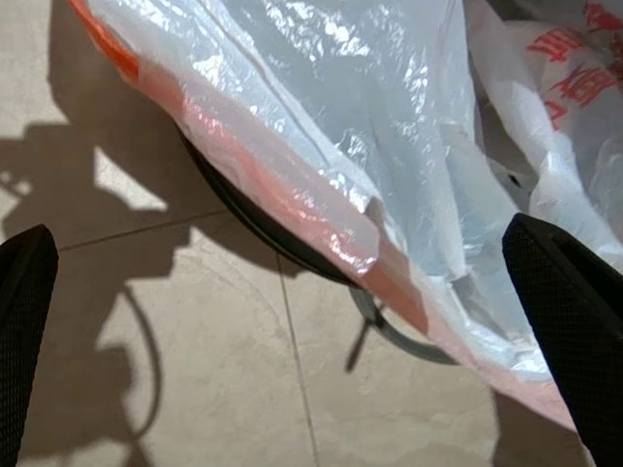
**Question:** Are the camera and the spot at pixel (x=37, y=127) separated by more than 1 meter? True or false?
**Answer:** false

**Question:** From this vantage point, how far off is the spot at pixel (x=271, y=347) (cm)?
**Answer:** 54.6 centimeters

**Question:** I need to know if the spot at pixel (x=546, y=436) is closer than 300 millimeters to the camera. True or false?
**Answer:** false

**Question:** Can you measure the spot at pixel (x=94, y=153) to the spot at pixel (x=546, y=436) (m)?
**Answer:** 0.555 meters

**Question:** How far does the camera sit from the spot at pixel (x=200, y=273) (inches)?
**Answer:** 20.3 inches

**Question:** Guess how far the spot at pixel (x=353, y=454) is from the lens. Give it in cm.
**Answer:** 59.3 centimeters

